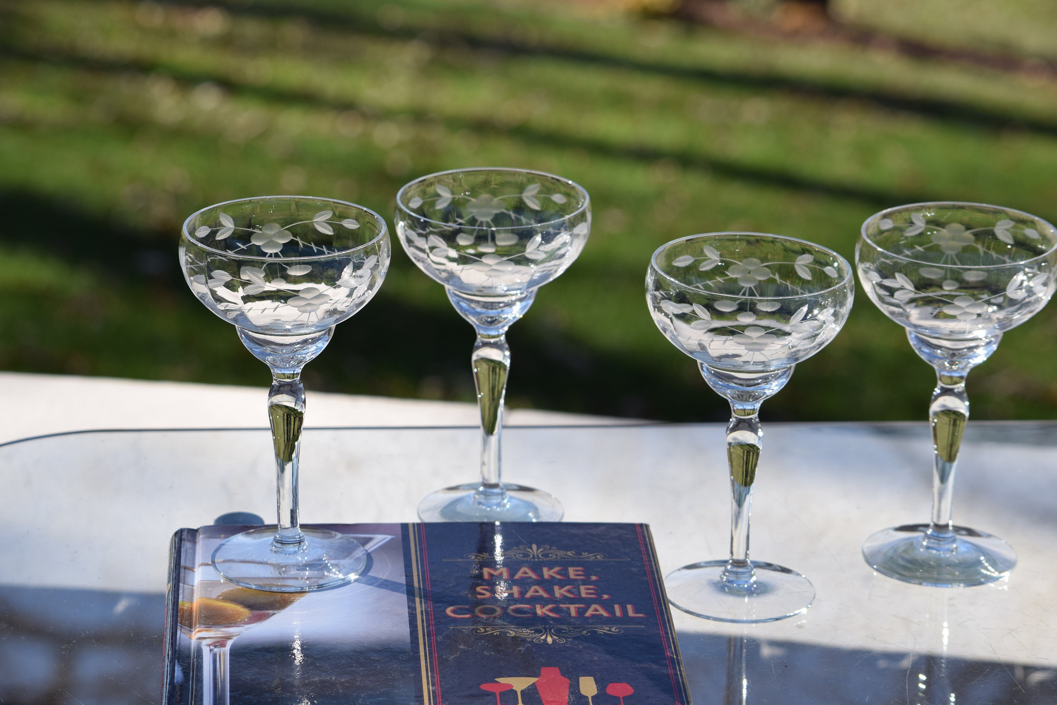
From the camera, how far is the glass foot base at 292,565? 79.9 centimeters
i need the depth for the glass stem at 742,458 79.4 centimeters
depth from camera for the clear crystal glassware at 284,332 76.9 centimeters
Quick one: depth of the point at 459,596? 77.5 centimeters
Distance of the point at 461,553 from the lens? 80.6 centimeters
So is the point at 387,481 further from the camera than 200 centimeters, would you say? No
